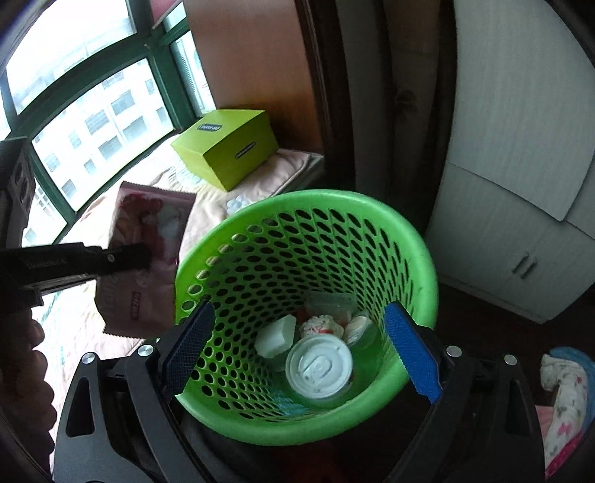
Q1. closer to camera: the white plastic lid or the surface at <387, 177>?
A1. The white plastic lid

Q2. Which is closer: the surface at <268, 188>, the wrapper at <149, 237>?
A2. The wrapper at <149, 237>

